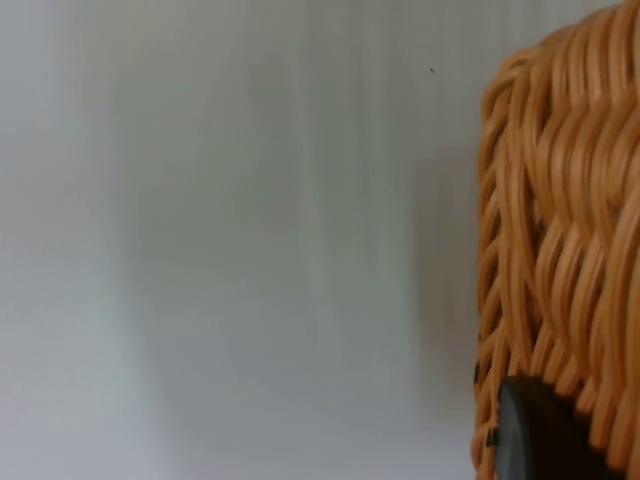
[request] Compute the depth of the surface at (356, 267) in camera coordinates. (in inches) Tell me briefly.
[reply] From the viewpoint of this photo, the surface at (356, 267) is 8.0 in away.
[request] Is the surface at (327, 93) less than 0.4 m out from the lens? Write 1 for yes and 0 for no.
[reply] 1
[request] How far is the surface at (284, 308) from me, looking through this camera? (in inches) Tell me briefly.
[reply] The camera is separated from the surface at (284, 308) by 7.6 in.
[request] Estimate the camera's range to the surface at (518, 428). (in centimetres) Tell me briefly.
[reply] The camera sees the surface at (518, 428) at a depth of 11.2 cm.
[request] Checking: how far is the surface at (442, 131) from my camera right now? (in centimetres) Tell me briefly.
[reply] From the lens, the surface at (442, 131) is about 20.8 cm away.
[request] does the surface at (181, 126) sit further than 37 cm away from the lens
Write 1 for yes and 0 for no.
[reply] 0
